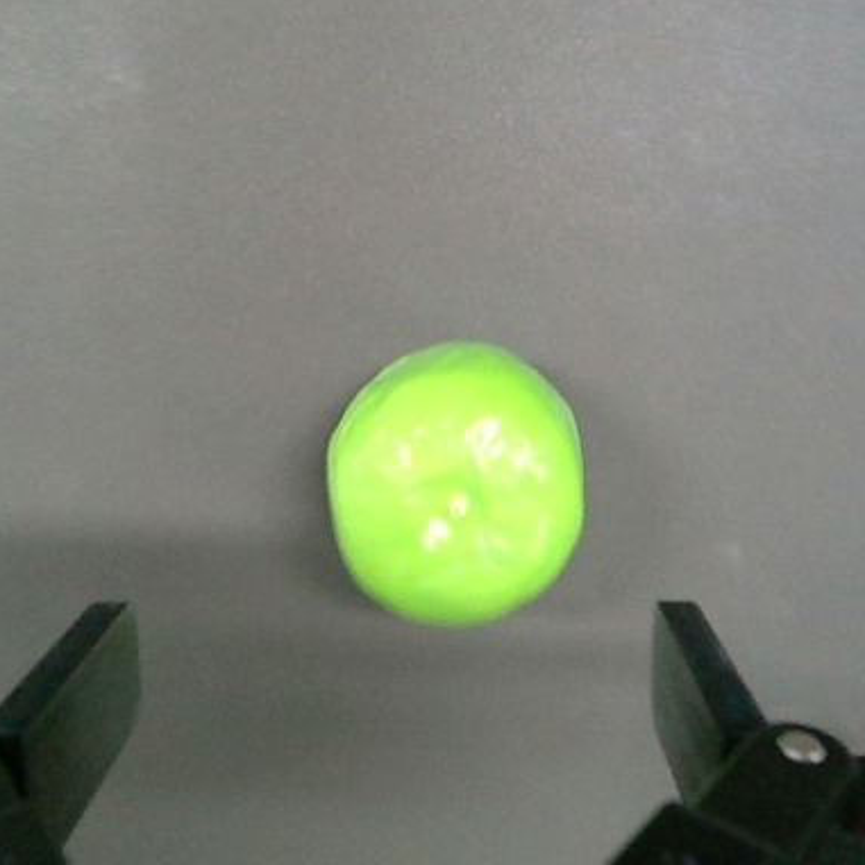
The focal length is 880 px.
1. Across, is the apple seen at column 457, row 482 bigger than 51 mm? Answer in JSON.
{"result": true}
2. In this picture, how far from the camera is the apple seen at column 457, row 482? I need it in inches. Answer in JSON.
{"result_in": 8.8}
